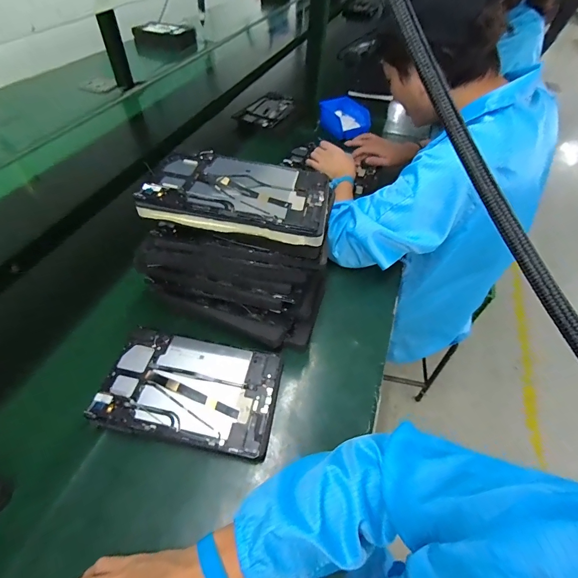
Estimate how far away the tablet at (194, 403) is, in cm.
49.0
